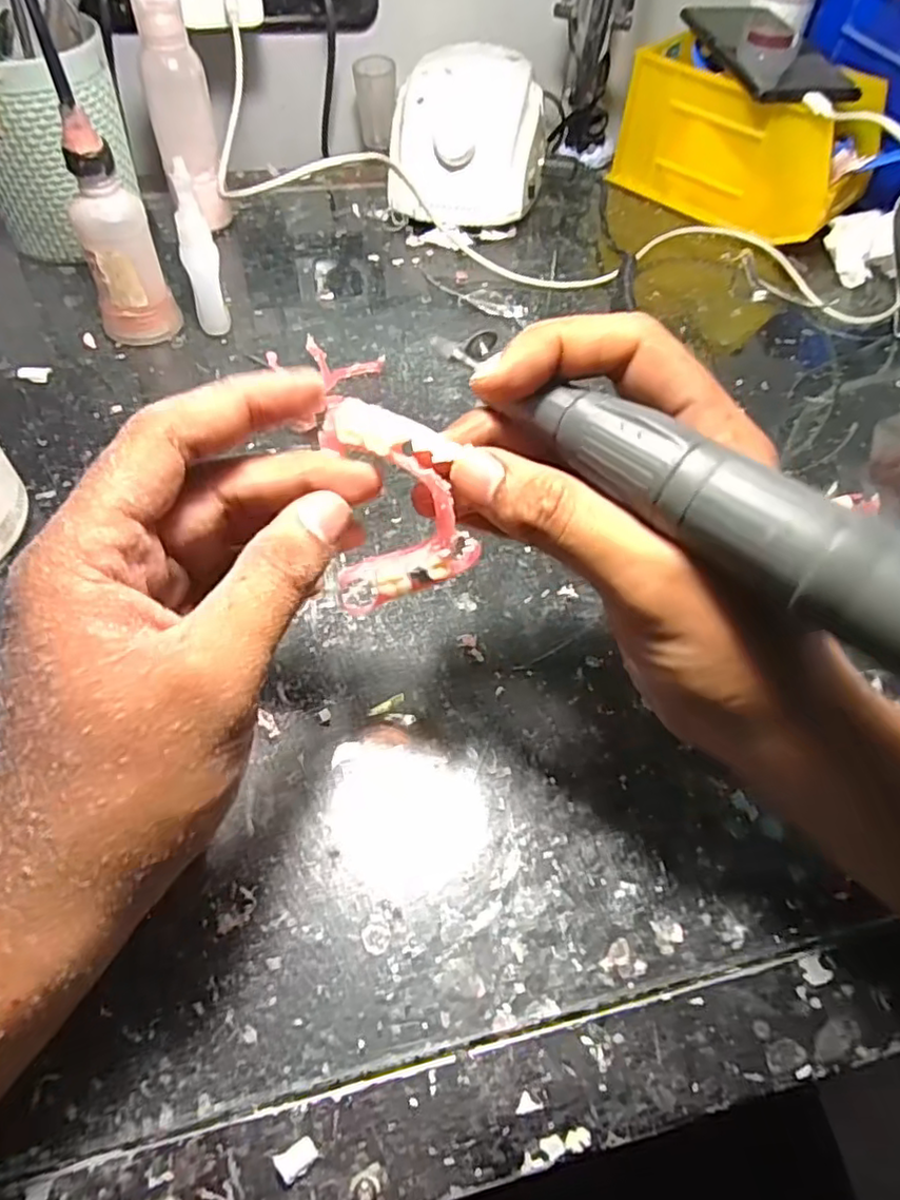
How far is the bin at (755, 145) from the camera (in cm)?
50.5
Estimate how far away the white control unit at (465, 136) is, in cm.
48.3
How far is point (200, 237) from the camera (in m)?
0.36
